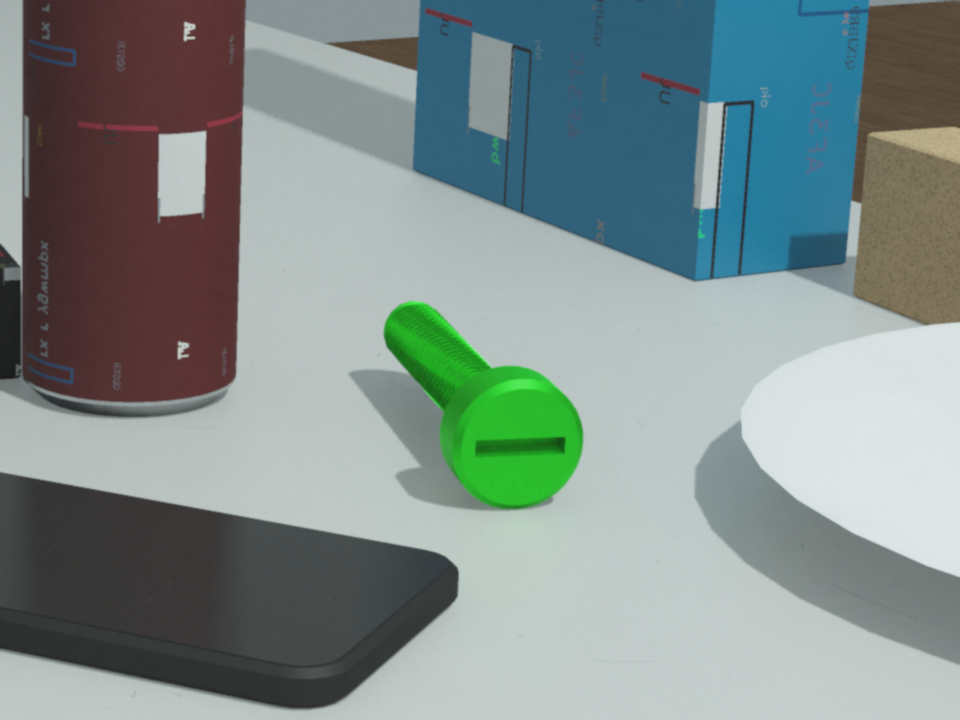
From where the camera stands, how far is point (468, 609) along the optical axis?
538 mm

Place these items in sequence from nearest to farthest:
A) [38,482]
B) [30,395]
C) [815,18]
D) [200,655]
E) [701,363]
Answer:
[200,655], [38,482], [30,395], [701,363], [815,18]

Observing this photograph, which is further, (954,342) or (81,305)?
(954,342)

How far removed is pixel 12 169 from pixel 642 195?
22.5 cm

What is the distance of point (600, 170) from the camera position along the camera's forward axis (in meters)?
0.839

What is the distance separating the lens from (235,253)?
0.654 meters

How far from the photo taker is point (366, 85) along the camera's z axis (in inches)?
42.87

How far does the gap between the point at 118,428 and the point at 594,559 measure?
13.4 cm

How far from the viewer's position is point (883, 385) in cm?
65.8

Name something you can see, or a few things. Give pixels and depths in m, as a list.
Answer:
- bolt (489,413): 0.587 m

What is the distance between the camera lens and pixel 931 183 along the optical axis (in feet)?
2.493

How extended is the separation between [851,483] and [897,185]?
207mm

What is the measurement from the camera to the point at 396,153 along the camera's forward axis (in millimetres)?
963

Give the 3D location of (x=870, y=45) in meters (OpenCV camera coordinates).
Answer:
(0.873, -0.703, 5.979)

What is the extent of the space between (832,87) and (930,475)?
22.5 centimetres

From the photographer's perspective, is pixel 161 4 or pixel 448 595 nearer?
pixel 448 595

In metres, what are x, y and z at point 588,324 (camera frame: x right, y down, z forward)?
(0.030, -0.010, 0.751)

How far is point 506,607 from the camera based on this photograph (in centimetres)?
54.0
